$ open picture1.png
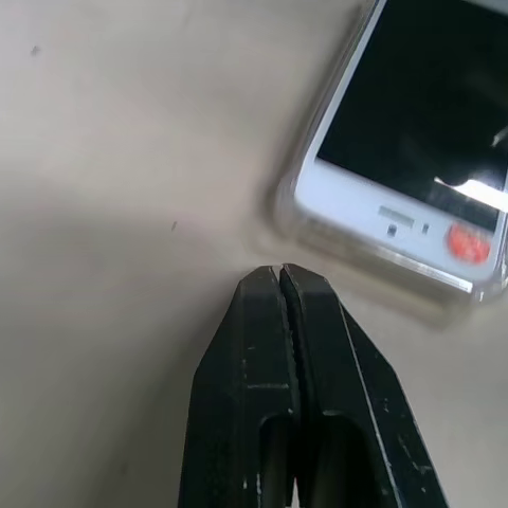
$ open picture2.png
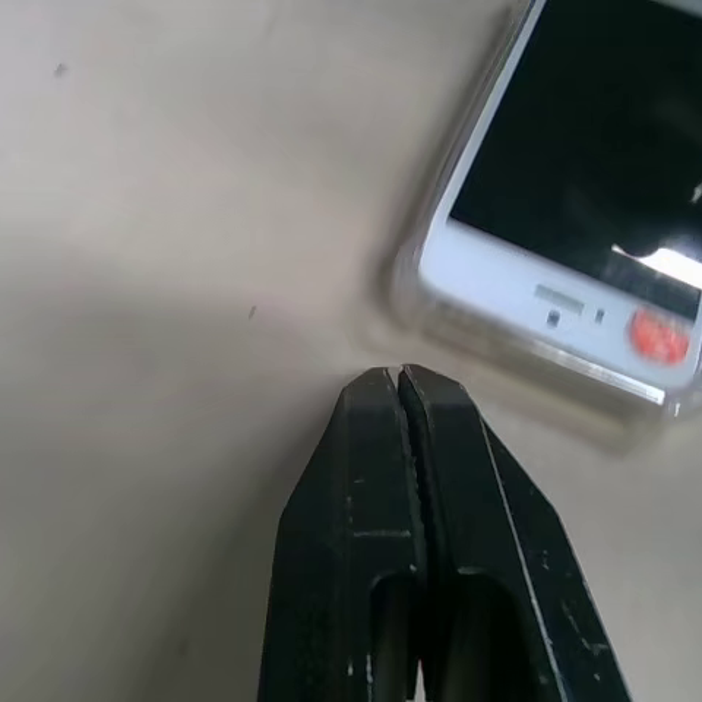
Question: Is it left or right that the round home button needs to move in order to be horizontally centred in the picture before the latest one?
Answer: left

